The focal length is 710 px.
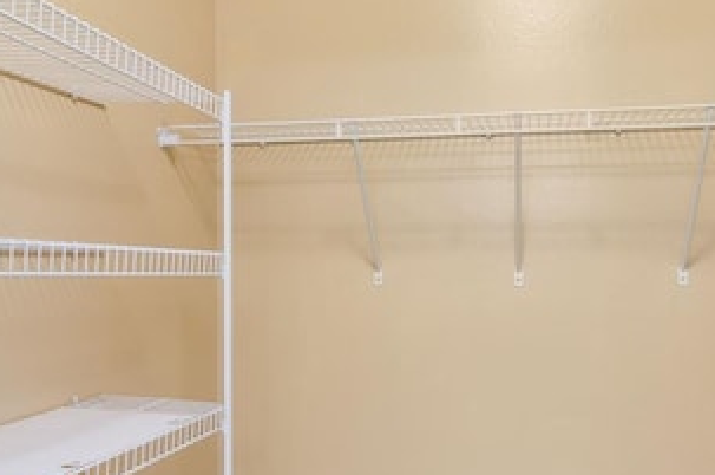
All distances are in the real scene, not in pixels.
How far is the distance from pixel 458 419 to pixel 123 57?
1.25 m

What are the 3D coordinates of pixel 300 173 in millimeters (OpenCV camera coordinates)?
(-161, -182, 2125)

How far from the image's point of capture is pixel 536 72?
1.95m

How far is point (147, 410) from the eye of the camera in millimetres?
1548

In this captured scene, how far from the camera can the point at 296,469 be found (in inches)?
81.6

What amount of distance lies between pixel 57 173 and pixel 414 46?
103 cm

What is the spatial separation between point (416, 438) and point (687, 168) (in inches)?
41.2

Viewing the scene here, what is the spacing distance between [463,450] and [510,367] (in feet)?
0.89

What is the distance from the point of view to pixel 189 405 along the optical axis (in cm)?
163

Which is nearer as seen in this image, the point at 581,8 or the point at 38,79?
the point at 38,79

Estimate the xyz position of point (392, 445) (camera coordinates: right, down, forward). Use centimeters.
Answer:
(11, 60, 201)

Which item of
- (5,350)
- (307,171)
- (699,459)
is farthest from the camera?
(307,171)

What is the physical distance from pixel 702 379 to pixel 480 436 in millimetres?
614

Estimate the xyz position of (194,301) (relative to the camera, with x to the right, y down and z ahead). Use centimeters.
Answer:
(-46, 19, 204)

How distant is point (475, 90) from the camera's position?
1991mm

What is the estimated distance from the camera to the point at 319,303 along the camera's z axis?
6.85 feet

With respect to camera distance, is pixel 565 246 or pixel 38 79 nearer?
pixel 38 79

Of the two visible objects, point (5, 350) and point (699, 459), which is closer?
point (5, 350)

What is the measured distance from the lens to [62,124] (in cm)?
154

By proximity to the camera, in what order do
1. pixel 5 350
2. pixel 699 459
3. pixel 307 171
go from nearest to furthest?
pixel 5 350 < pixel 699 459 < pixel 307 171

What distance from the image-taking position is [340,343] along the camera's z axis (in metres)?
2.06

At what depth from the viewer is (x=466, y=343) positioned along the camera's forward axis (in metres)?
1.97

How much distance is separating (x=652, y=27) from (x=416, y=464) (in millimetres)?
1358
